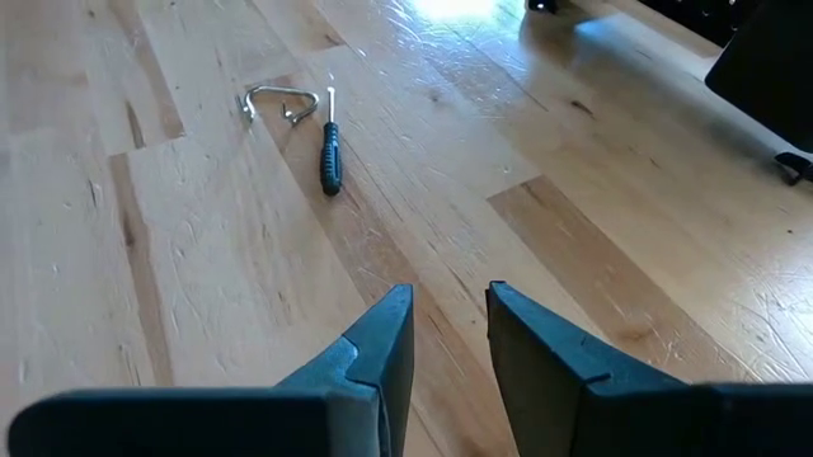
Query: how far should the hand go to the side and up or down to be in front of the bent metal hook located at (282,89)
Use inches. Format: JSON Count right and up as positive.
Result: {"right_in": -3.9, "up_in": 1.9}
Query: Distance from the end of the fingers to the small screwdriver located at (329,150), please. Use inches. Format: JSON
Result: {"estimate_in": 6.0}
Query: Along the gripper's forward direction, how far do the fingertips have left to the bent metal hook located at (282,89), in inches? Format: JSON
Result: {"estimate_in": 7.7}
